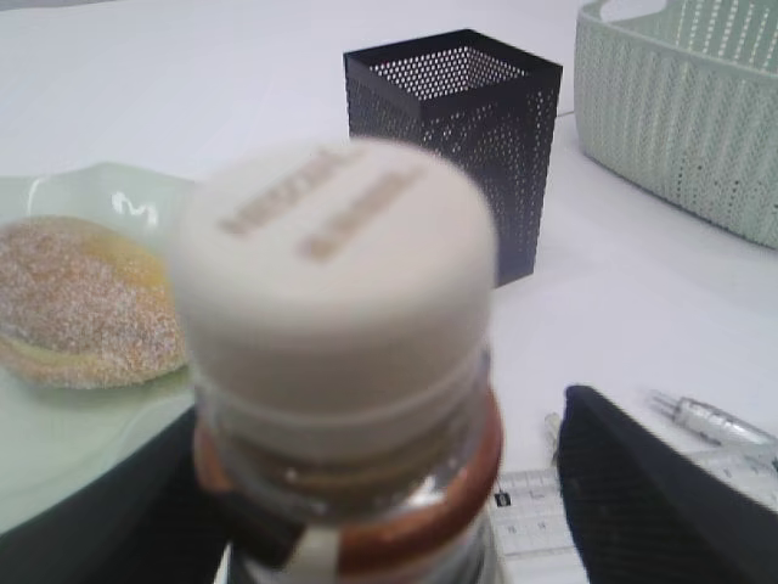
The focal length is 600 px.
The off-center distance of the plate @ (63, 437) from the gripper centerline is 13.2cm to the left.
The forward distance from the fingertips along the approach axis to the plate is 9.7cm.
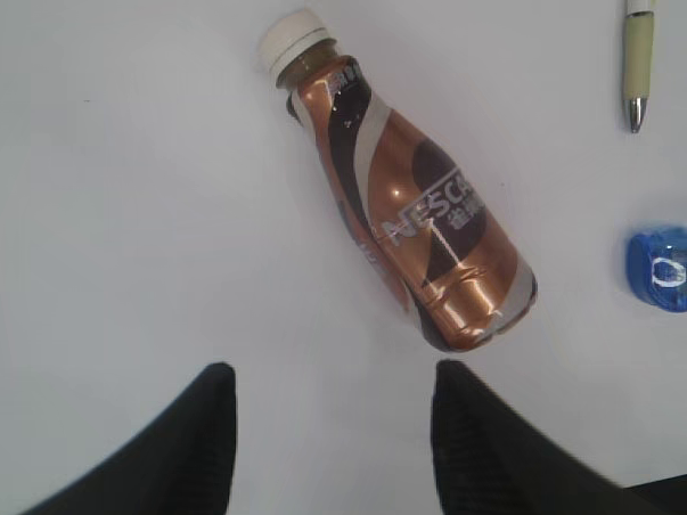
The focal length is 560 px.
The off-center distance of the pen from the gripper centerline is 14.4cm to the right.
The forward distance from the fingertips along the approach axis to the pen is 17.8cm.
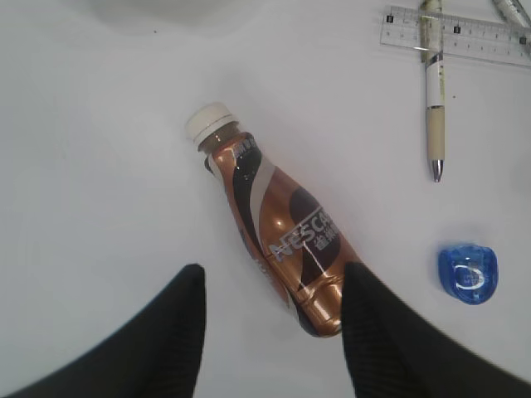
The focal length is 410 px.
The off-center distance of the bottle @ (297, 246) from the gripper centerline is 1.6cm to the right.
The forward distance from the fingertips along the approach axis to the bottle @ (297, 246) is 11.5cm.
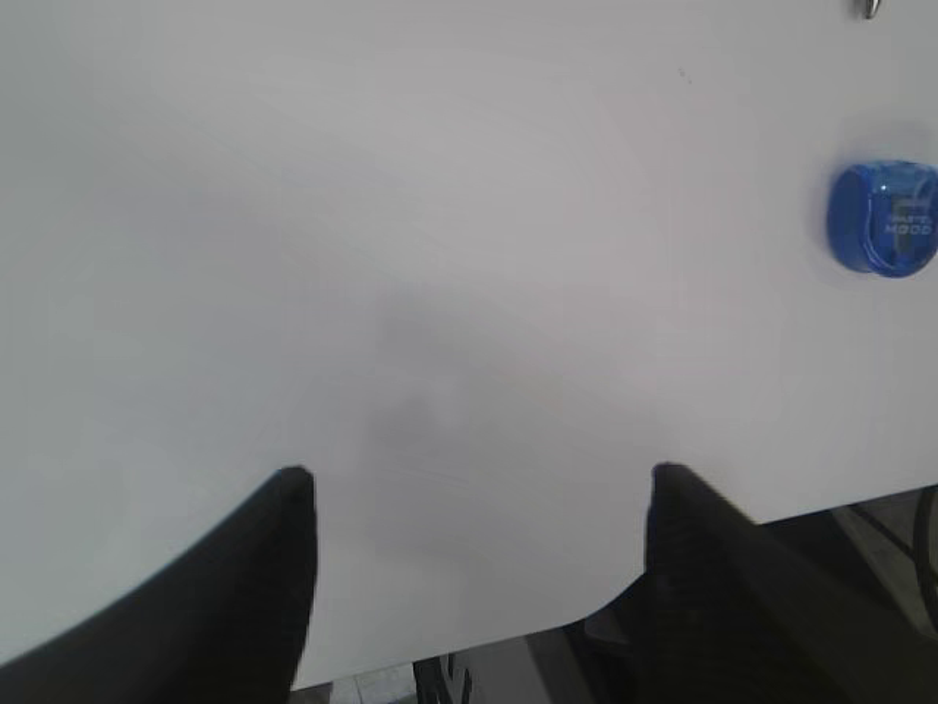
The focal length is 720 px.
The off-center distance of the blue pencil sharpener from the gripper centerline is 13.6cm to the right.
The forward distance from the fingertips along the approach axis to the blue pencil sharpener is 14.3cm.
